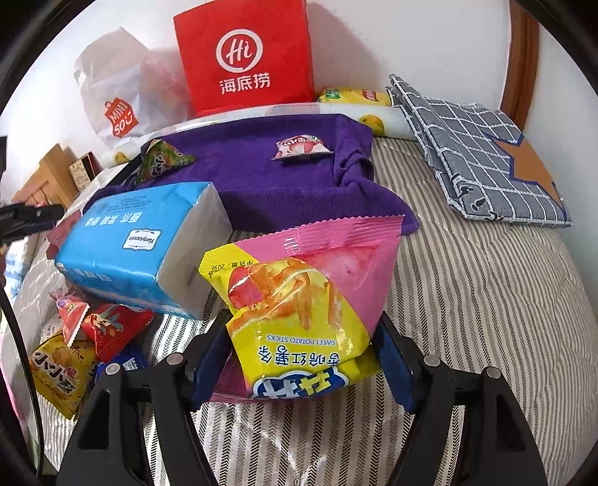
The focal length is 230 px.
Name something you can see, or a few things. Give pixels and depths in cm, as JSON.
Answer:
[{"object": "blue tissue pack", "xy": [146, 243], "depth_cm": 10.8}, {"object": "folded grey checked cloth", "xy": [482, 153], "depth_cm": 22.4}]

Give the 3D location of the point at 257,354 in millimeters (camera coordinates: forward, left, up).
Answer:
(75, 16, -35)

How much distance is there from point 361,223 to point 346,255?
0.63 inches

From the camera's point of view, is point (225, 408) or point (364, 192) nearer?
point (225, 408)

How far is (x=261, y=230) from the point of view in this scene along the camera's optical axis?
0.19 m

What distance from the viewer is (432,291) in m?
0.14

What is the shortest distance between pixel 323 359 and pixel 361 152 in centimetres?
18.3

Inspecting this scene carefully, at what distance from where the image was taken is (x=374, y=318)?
0.270 feet

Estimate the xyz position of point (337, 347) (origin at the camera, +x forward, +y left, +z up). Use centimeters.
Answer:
(7.7, -1.2, -3.3)

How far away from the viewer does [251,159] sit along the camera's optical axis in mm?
269

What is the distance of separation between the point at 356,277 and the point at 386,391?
75mm

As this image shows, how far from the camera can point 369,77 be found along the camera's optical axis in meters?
0.35

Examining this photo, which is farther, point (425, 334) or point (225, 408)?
point (425, 334)

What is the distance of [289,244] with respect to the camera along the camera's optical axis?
0.10 meters

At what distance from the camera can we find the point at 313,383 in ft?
0.25

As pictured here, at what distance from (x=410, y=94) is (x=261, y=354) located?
1.172ft

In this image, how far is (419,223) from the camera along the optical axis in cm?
18.6

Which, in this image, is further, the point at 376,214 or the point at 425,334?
the point at 376,214
